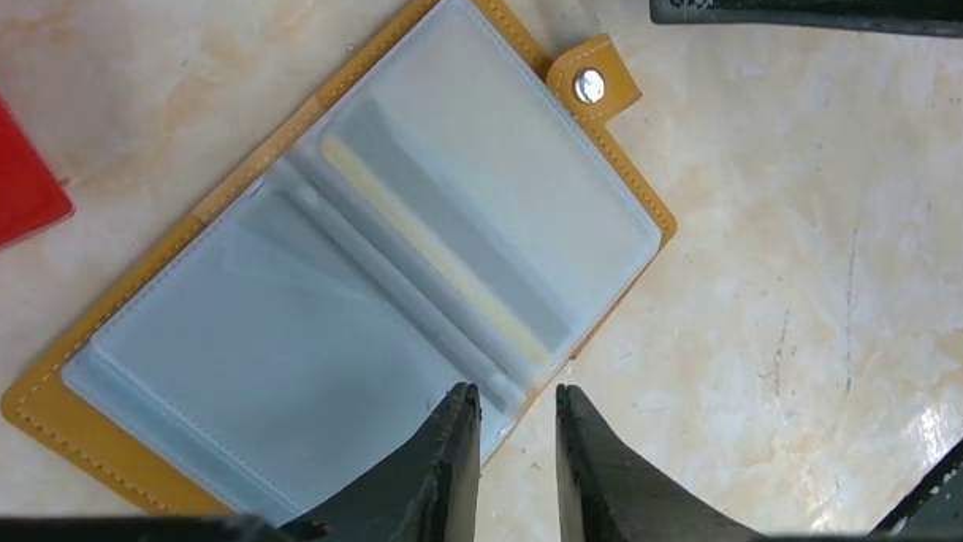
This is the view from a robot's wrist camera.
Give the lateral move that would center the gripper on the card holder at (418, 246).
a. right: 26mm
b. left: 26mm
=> b.
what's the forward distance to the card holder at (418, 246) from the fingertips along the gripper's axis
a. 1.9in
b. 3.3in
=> a.
